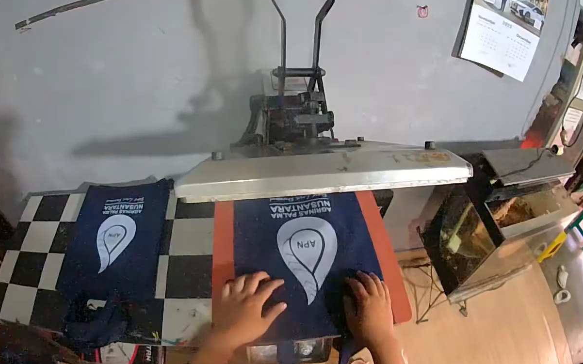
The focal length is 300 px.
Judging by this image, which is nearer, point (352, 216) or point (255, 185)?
point (255, 185)

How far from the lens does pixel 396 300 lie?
53.8 cm

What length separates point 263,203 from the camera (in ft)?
2.261

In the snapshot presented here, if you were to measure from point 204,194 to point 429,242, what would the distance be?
113.2 centimetres

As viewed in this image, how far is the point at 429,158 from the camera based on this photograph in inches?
13.99

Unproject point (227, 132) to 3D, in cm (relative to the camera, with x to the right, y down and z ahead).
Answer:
(-18.8, -14.6, 85.6)

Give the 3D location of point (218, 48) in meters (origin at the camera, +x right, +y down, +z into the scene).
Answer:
(-0.182, -0.350, 0.701)

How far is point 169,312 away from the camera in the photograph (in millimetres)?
624

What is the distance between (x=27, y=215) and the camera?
73.8 cm

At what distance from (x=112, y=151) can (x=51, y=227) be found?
338 millimetres

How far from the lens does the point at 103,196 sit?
0.833 metres

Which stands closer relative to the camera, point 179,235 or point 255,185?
point 255,185

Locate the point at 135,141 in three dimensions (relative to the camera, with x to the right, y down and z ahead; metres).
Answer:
(-0.479, -0.131, 0.825)

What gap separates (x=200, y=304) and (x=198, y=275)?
0.248 feet

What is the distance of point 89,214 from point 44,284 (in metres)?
0.275

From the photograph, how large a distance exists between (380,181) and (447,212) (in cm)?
89.4

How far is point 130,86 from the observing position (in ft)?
2.334

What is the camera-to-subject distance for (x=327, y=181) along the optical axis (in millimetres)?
329

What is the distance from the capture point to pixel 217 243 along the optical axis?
0.596m

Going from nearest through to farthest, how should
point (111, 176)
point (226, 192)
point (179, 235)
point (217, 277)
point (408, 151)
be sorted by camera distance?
point (226, 192)
point (408, 151)
point (217, 277)
point (179, 235)
point (111, 176)

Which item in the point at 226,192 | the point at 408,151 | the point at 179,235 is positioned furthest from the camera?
the point at 179,235

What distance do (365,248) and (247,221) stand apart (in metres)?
0.269

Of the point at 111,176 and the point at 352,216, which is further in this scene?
the point at 111,176
